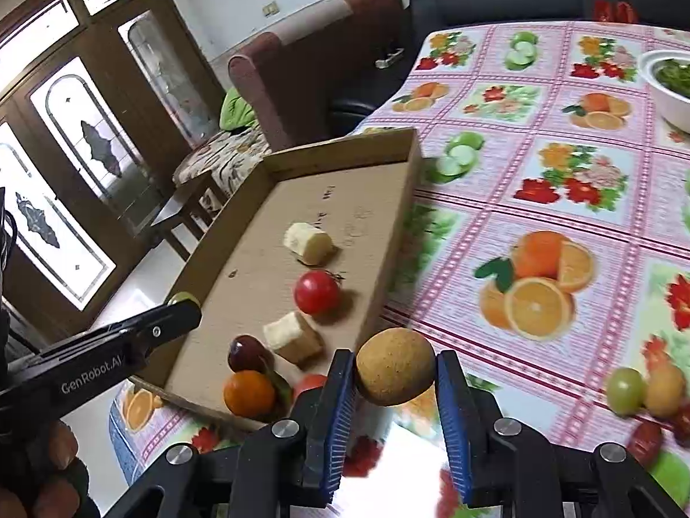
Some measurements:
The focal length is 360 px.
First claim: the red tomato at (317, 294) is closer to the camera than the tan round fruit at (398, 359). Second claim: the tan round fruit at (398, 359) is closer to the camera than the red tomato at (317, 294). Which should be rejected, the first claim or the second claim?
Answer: the first claim
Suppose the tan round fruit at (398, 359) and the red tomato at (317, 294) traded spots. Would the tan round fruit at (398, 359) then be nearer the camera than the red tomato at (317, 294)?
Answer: no
